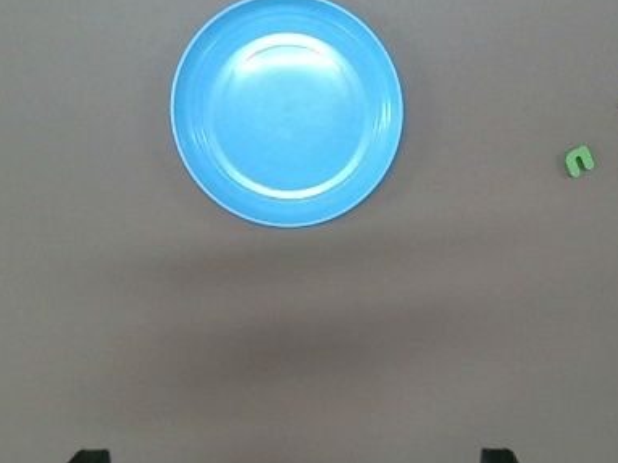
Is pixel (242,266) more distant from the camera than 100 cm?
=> no
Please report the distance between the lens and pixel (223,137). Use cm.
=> 55.1 cm
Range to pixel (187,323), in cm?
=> 59.4 cm
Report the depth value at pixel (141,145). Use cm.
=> 56.0 cm
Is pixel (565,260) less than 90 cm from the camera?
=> yes
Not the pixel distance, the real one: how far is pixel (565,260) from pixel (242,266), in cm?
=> 30.6 cm
